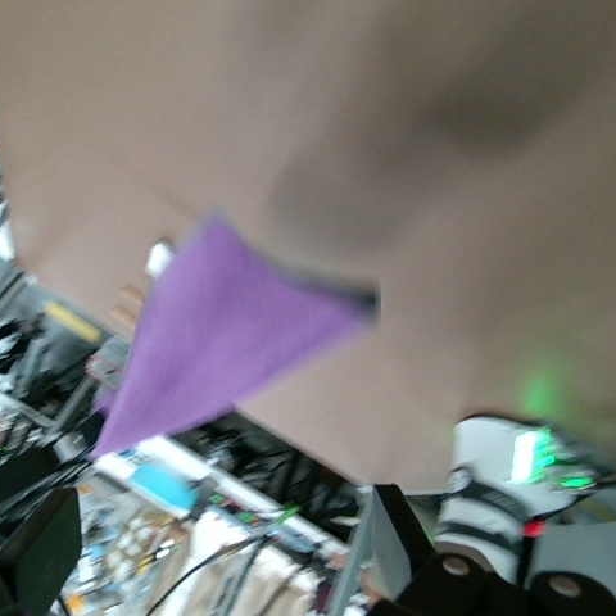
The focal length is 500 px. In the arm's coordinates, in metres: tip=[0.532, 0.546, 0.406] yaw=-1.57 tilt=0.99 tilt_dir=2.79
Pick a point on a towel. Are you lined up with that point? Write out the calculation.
Towel: pixel (220, 329)
Where the gripper would land if lowered vertically: above the image
Gap right in the image ≈ -0.081 m
Gap up in the image ≈ -0.144 m
Image right, in the arm's axes = (cos(yaw), sin(yaw)) = (cos(-1.57), sin(-1.57)) = (0.001, -1.000)
Image up, in the arm's axes = (-sin(yaw), cos(yaw)) = (1.000, 0.001)
Move = gap right × image right + gap up × image up = -0.081 × (0.001, -1.000) + (-0.144) × (1.000, 0.001) = (-0.144, 0.081) m
Goal = tip + move = (0.532, 0.546) + (-0.144, 0.081) = (0.388, 0.627) m
Distance to move = √((-0.144)² + 0.081²) = 0.165 m
Lined up (within 0.02 m)? 0.165 ≥ 0.02, so no
